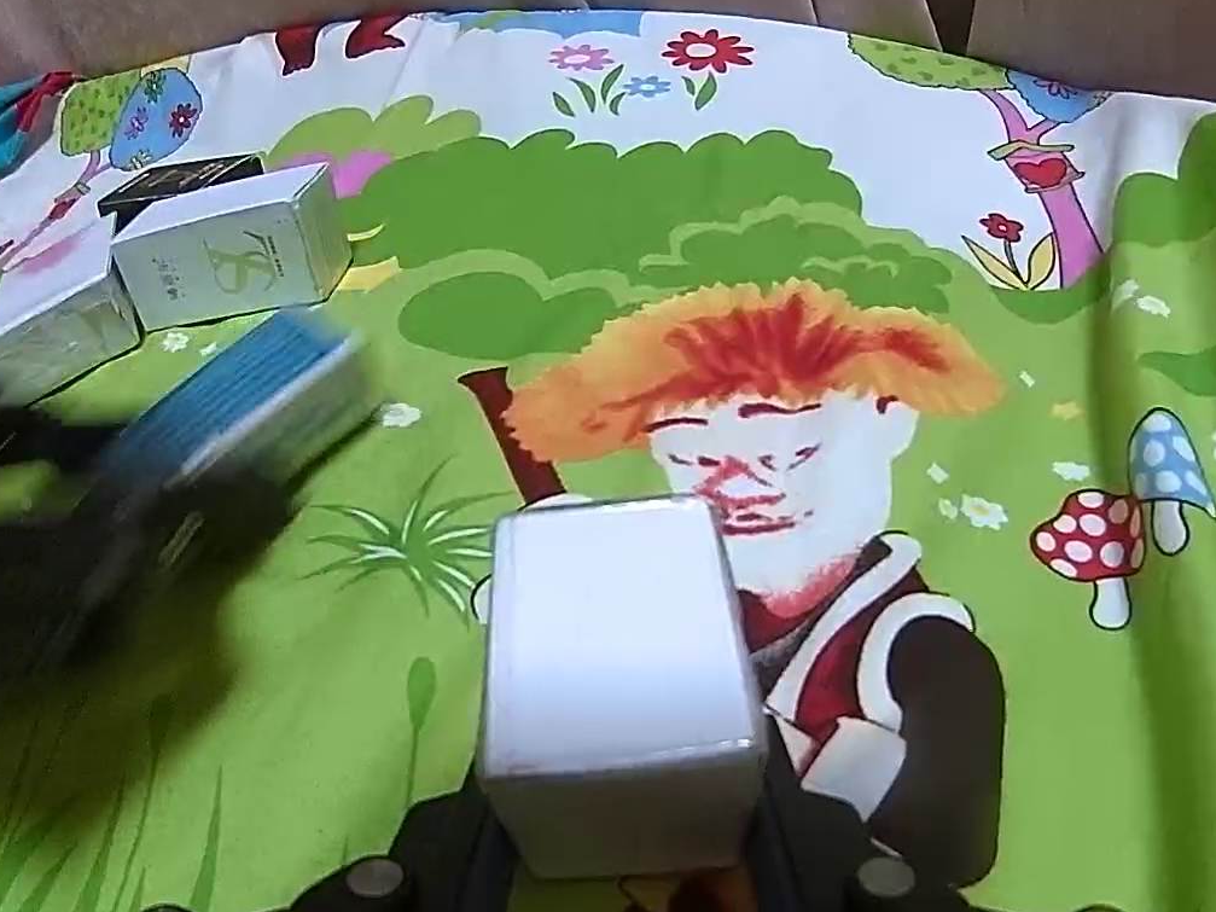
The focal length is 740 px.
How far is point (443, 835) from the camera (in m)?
0.087
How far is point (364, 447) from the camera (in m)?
0.182
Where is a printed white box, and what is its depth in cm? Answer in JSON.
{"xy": [618, 760], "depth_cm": 8.3}
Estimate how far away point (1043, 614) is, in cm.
14.2
